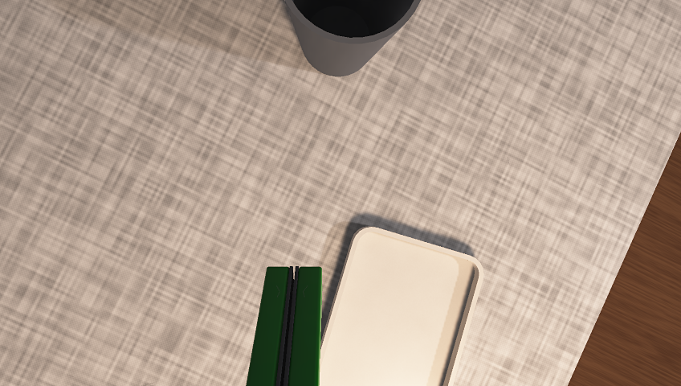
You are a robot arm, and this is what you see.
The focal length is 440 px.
Q1. Which of the cup at (x=346, y=23) and the spot at (x=670, y=257) is the camera farther from? Return JSON.
A1. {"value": "spot at (x=670, y=257)"}

Q2. Quick sanity check: the tray at (x=398, y=313) more than 66 cm out from the camera? Return JSON.
A2. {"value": false}

Q3. I want to know how far the spot at (x=519, y=100) is from the camera. Report lengths in centimetres. Return JSON.
A3. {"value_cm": 31.9}

